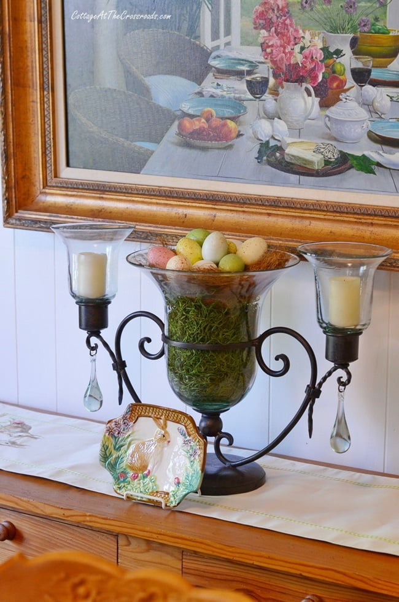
<question>Length of the straight line joining the glass vase with moss near (213, 348) and the ivory candle near (344, 301) in m? Roughly is fine.</question>
<answer>0.2 m</answer>
<question>In this picture, how far from the camera is the ivory candle near (344, 301) in m? Roughly is fine.</question>
<answer>1.8 m</answer>
<question>Give the depth of the majolica plate near (153, 455) relative to the camera. Answer in m. Roughly is fine.</question>
<answer>1.9 m</answer>
<question>If I drew a straight line from the surface at (250, 324) to the majolica plate near (153, 455), how long would it be in m? Roughly is fine.</question>
<answer>0.3 m</answer>
<question>Can you estimate how far the surface at (398, 127) is from the surface at (393, 363) in m? Roughly is fine.</question>
<answer>0.4 m</answer>
<question>The glass vase with moss near (213, 348) — depth in m? Roughly is fine.</question>
<answer>1.9 m</answer>
<question>What distance is the surface at (310, 224) from the camera at in m? Roughly is fine.</question>
<answer>2.0 m</answer>
<question>How much distance separates the camera from the surface at (393, 363) in m? Roughly is fine.</question>
<answer>2.1 m</answer>
